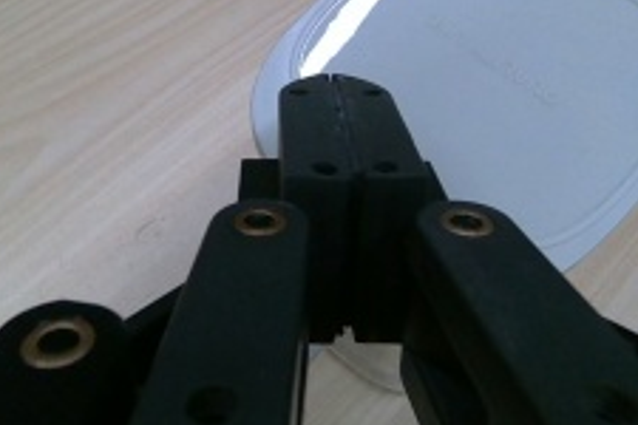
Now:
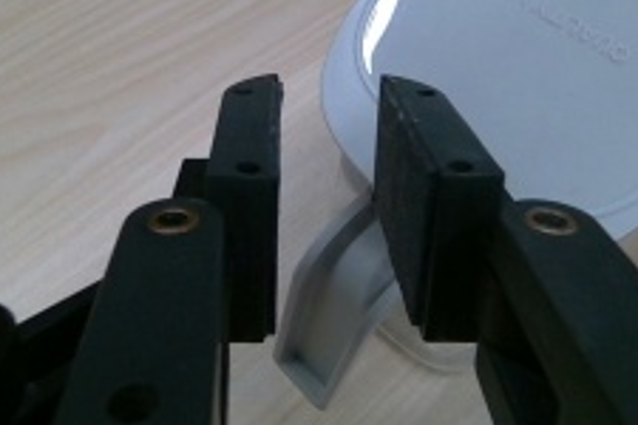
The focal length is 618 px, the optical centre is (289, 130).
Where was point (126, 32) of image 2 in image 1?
[67, 37]
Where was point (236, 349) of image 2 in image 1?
hidden
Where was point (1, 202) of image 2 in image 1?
out of view
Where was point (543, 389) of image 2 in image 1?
on the gripper
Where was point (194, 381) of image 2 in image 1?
on the gripper
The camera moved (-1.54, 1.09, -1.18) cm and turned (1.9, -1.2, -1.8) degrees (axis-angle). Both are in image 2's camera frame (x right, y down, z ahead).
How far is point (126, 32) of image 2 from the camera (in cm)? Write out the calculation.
In image 1: (67, 37)
Lens distortion: small
With the camera's turn undone = (67, 37) rotated by (-1.9, 1.2, 1.8) degrees = (85, 52)
Disparity in x = 85 - 126 = -41 px
Pixels from centre = 85 - 289 = -204 px
Depth = (focal length × move right - pixels from centre × move ahead) / disparity = (618 × (-1.54) - (-204) × (-1.18)) / (-41) = (-951.72 - 240.72) / (-41) = -1192.44 / (-41) = 29.1 cm
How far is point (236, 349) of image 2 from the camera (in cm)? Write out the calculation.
In image 1: hidden, so can't triangulate
Depth ≈ 21.2 cm
